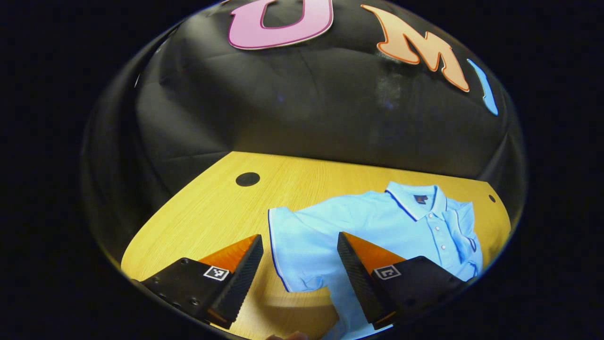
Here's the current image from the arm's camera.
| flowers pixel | no flowers visible |
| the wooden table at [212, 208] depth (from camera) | 21.9 cm |
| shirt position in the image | [373, 222] |
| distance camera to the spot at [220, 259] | 8.4 cm |
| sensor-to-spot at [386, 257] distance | 8.5 cm |
